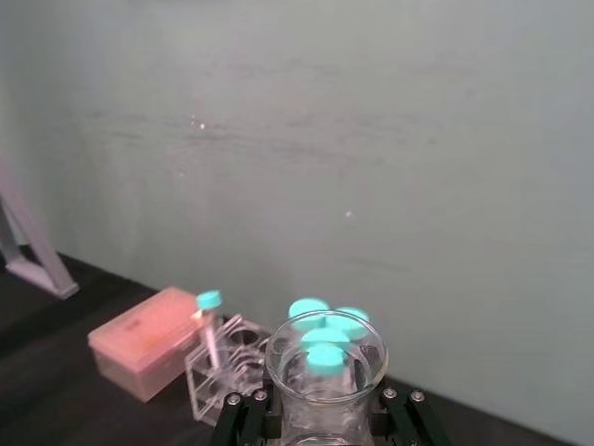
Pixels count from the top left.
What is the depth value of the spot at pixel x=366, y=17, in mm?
The spot at pixel x=366, y=17 sits about 576 mm away.
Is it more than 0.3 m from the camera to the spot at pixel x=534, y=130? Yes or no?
Yes.
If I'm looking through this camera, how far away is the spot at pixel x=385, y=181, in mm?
Roughly 654 mm from the viewpoint.
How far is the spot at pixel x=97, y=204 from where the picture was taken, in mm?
Somewhere near 1124 mm.
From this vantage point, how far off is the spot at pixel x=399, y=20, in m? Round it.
0.56 m from the camera.
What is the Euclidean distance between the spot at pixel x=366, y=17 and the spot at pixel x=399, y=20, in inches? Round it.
It comes to 2 in.
